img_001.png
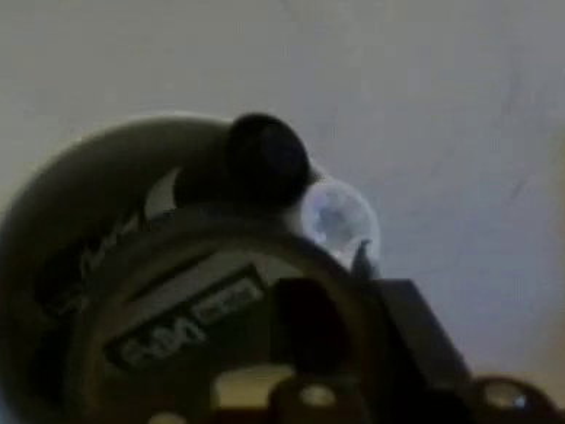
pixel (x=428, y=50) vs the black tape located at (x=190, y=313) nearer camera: The black tape located at (x=190, y=313)
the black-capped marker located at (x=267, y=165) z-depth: 180 mm
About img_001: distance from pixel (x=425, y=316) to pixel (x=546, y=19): 210 mm
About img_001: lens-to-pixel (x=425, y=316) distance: 157 mm
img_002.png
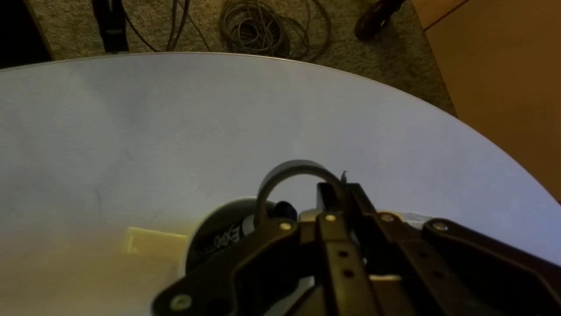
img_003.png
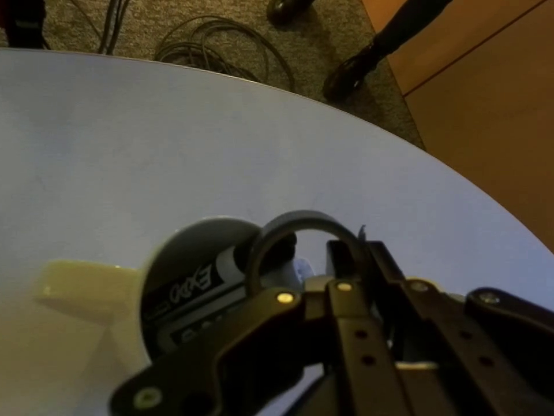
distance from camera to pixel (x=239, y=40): 1405 mm
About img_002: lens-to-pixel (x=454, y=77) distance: 1582 mm
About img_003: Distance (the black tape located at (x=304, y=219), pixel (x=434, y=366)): 85 mm
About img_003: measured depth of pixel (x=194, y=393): 86 mm
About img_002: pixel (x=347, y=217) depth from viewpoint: 148 mm
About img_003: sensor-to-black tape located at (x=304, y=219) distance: 171 mm
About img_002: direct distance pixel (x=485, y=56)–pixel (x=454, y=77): 167 mm
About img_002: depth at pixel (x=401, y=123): 398 mm
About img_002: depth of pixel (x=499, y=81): 1411 mm
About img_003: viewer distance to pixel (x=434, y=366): 97 mm
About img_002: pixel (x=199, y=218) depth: 283 mm
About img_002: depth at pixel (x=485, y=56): 1438 mm
